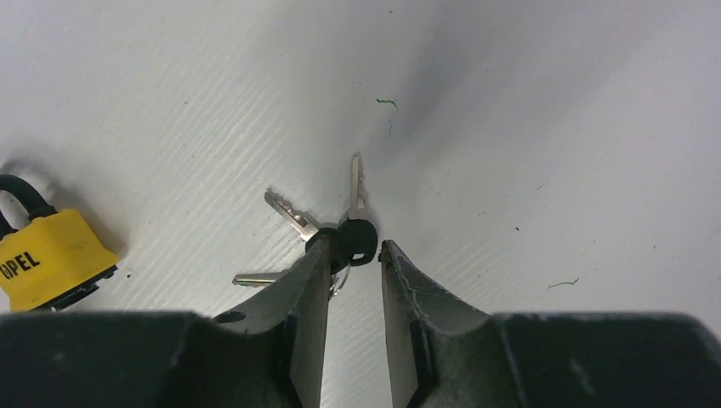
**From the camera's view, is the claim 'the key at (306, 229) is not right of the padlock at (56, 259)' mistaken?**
yes

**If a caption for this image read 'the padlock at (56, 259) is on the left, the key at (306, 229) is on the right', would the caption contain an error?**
no

